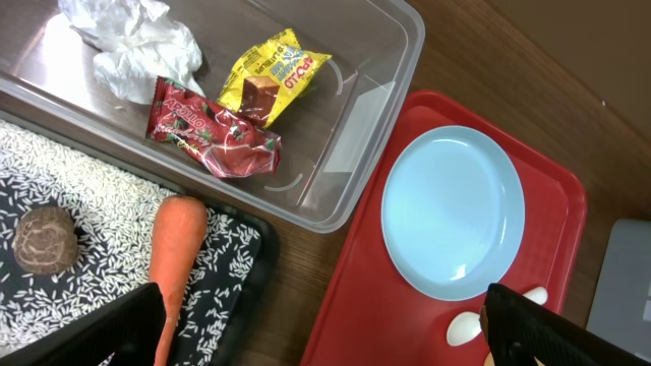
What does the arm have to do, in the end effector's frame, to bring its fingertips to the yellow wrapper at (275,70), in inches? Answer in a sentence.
In the end effector's own frame, reaching the yellow wrapper at (275,70) takes a move of 1.7 in left, 1.4 in up and 8.6 in forward.
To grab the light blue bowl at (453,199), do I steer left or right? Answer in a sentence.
Relative to the end effector, the light blue bowl at (453,199) falls on the right.
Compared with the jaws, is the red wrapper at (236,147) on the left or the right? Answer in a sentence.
The red wrapper at (236,147) is positioned to the gripper's left.
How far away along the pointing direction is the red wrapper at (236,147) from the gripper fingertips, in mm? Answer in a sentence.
For the fingertips to be even with the red wrapper at (236,147), the arm must advance 176 mm.
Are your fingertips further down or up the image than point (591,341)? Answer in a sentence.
The fingertips are further up in the image.
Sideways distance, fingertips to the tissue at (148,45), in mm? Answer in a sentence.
Centering the tool tip on the tissue at (148,45) calls for a sideways translation of 134 mm left.
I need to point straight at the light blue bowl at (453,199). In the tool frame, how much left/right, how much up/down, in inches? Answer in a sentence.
The alignment correction needed for the light blue bowl at (453,199) in gripper coordinates is 5.6 in right and 4.2 in down.
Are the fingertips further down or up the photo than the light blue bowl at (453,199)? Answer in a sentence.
The fingertips are further down in the photo.
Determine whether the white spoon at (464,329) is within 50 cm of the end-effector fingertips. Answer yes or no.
yes
